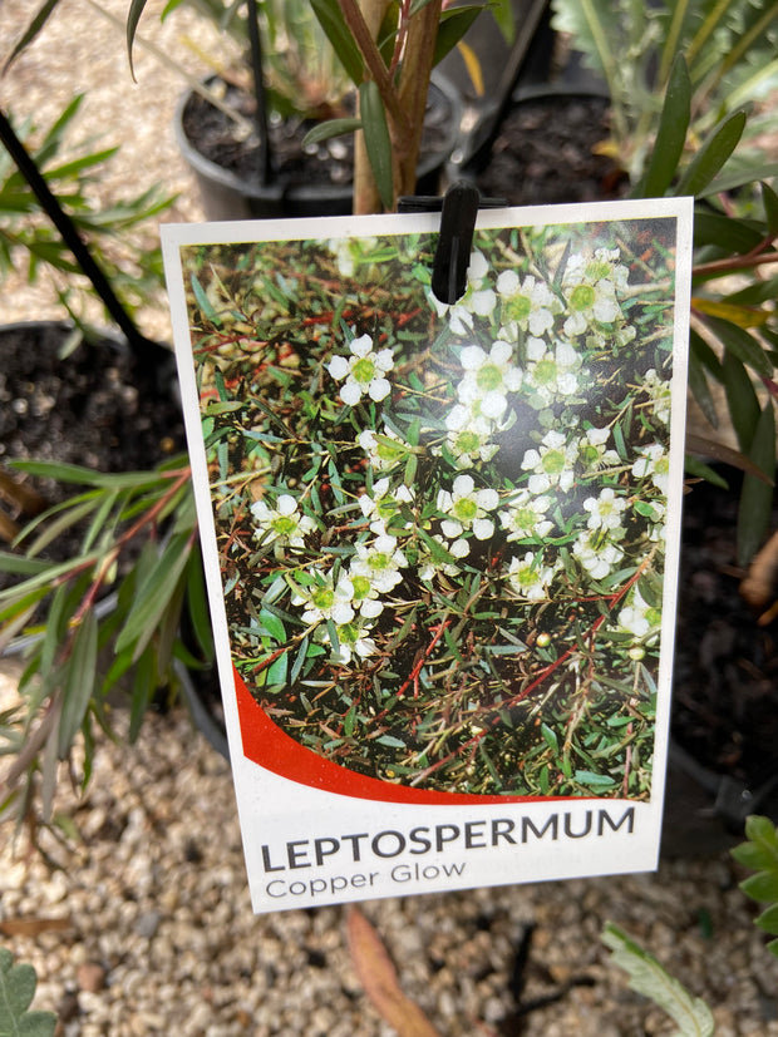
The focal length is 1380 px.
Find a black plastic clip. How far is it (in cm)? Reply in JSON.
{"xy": [452, 233], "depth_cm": 24.2}
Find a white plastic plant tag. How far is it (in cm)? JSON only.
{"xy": [439, 541], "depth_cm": 26.1}
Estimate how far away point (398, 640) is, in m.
0.27
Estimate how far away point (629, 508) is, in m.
0.26
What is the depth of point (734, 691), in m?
0.37
